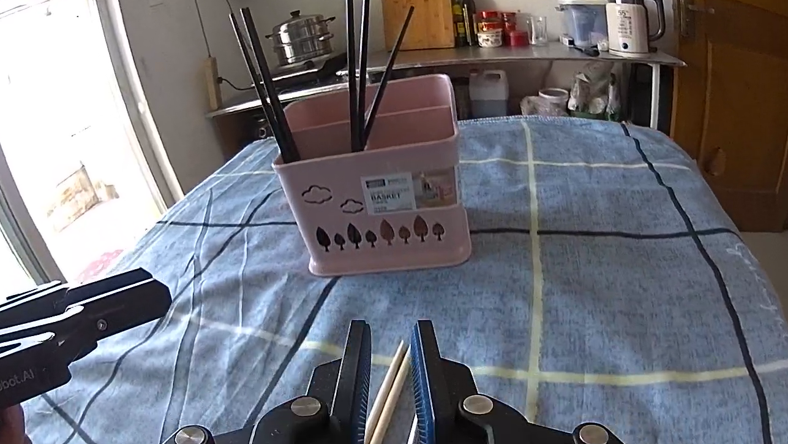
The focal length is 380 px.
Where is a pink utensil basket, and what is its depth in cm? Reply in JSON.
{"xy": [384, 206], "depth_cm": 29.3}
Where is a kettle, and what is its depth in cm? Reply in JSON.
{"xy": [629, 38], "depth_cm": 86.5}
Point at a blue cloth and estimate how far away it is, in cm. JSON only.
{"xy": [609, 295], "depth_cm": 23.9}
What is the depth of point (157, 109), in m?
1.202
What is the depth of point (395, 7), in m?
1.394
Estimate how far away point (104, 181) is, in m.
2.944
